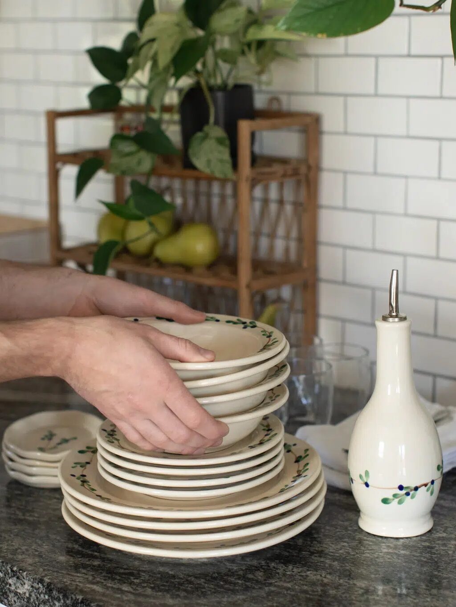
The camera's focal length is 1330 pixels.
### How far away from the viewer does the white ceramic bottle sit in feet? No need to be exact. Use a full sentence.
In this image, the depth of the white ceramic bottle is roughly 4 ft.

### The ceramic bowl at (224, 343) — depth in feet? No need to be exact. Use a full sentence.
Judging by eye, the ceramic bowl at (224, 343) is 5 ft from the camera.

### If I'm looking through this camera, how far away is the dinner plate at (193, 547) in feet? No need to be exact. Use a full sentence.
From where the picture was taken, the dinner plate at (193, 547) is about 4 ft away.

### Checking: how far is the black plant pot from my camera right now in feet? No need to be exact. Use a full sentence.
The z-distance from the camera to the black plant pot is 7 ft.

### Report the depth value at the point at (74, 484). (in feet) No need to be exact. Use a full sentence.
The estimated depth of the point at (74, 484) from the camera is 5 ft.

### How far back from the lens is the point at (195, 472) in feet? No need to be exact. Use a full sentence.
From the lens, the point at (195, 472) is about 4 ft away.

